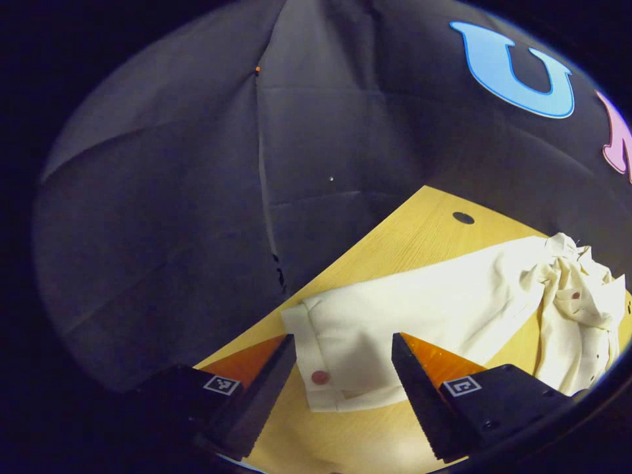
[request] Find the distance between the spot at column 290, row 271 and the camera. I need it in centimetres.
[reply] 63.6 cm
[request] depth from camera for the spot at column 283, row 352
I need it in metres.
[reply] 0.116 m
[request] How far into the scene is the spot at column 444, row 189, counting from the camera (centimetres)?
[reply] 47.8 cm
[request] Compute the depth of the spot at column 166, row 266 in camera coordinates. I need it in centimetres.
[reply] 43.7 cm
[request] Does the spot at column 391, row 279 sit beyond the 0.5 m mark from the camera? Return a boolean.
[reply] false
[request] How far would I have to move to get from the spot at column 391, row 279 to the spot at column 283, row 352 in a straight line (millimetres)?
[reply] 179 mm
